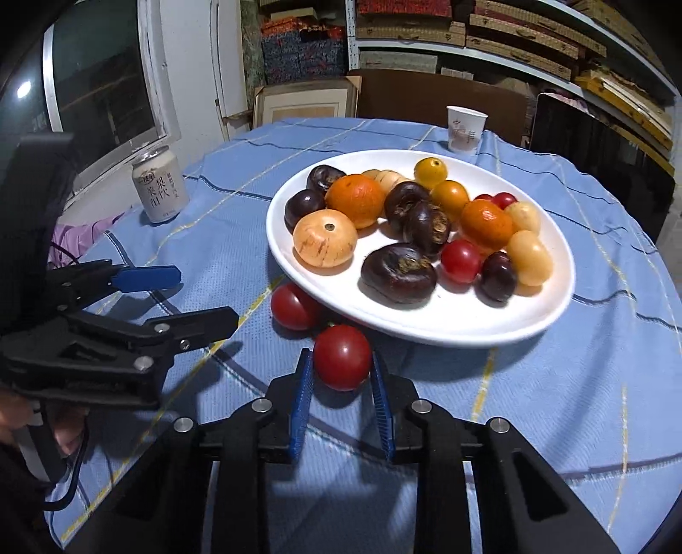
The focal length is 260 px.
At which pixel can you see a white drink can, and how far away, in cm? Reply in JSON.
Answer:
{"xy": [160, 191], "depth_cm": 24.3}

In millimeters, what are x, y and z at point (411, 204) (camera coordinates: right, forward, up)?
(53, 191, 67)

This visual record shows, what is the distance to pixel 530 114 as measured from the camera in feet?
2.52

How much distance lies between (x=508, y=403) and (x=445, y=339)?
67 millimetres

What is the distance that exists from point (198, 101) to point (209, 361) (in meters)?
1.49

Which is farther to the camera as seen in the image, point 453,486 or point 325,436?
point 325,436

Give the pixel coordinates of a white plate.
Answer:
[426, 330]

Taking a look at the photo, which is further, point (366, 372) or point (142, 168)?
point (142, 168)

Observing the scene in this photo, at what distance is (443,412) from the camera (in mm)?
73

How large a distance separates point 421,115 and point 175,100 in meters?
1.23

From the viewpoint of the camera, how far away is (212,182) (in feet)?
1.07

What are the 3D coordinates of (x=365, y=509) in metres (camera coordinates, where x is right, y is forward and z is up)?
(0.011, 0.091, -0.102)

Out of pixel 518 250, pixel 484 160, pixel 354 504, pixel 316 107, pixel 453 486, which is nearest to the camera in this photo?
pixel 453 486

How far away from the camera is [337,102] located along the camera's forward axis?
1.08 meters

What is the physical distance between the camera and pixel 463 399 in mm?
126

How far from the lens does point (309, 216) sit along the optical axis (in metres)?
0.17

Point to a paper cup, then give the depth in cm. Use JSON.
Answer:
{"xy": [465, 129], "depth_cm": 34.7}

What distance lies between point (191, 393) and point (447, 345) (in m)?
0.15

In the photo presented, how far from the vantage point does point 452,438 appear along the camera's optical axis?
0.200 feet

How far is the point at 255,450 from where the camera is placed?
5.8 centimetres
